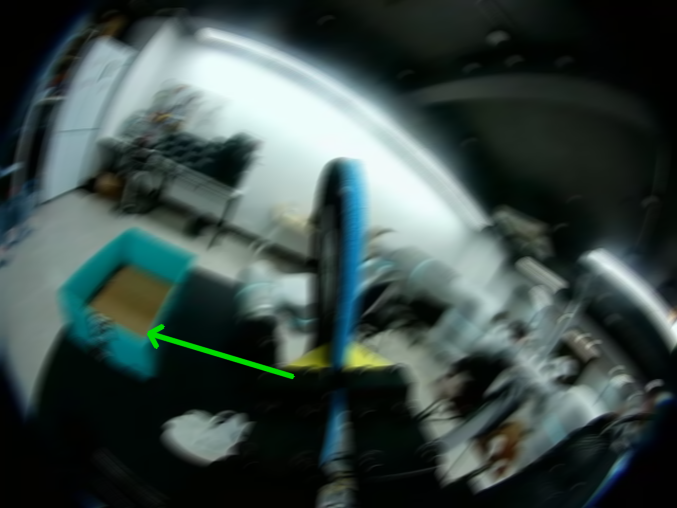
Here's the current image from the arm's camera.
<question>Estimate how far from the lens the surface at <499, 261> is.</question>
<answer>Roughly 4.52 m</answer>
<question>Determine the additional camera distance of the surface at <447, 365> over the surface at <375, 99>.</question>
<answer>Roughly 0.78 m</answer>
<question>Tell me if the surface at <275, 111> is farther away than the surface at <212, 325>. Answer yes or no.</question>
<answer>Yes</answer>
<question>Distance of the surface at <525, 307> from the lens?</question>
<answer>Roughly 5.03 m</answer>
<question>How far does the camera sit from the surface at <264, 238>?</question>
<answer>Roughly 3.19 m</answer>
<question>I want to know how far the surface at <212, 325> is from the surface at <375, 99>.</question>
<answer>Roughly 3.12 m</answer>
